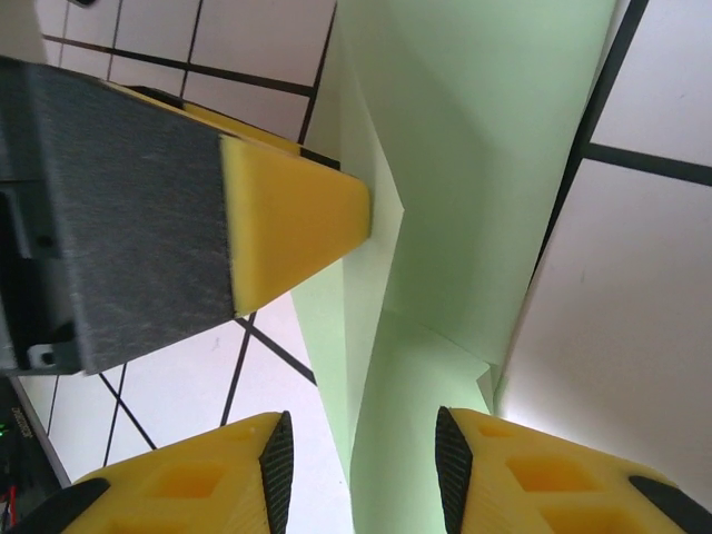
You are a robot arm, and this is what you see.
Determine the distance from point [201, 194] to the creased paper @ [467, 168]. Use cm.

Approximately 7.8 centimeters

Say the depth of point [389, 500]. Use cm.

Approximately 14.3 centimeters

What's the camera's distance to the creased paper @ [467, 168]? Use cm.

Approximately 12.8 centimeters

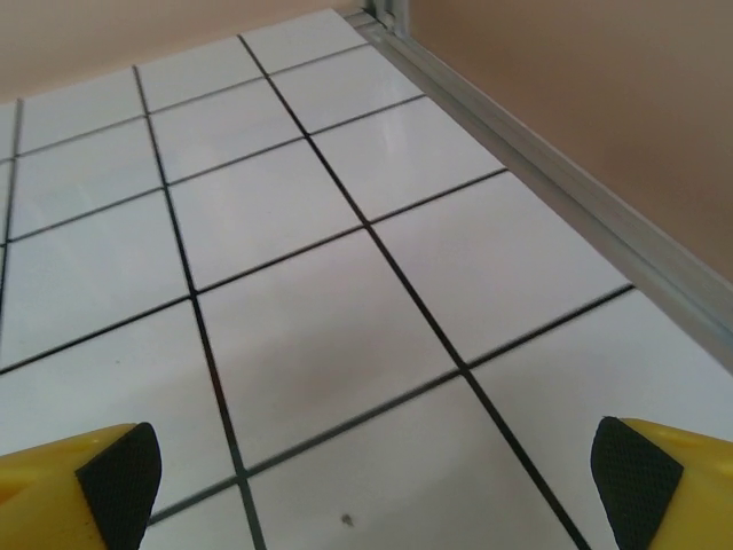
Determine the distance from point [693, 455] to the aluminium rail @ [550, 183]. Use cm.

Approximately 21.3 centimeters

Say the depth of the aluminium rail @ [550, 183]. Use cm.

Approximately 26.0 centimeters

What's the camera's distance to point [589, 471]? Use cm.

Approximately 16.3 centimeters

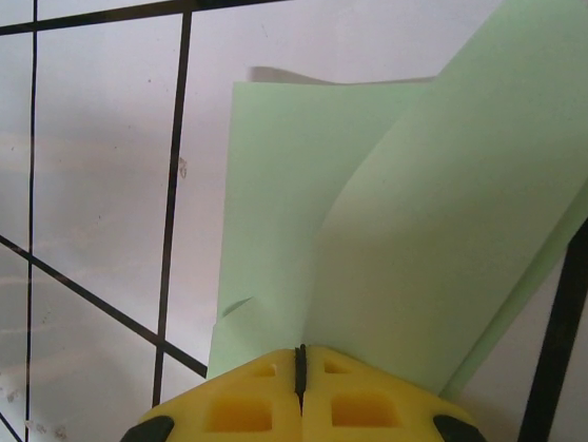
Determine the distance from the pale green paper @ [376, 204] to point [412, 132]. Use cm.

Approximately 1.4 centimeters

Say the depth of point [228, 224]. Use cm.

Approximately 10.8 centimeters

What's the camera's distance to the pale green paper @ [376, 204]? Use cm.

Approximately 7.8 centimeters

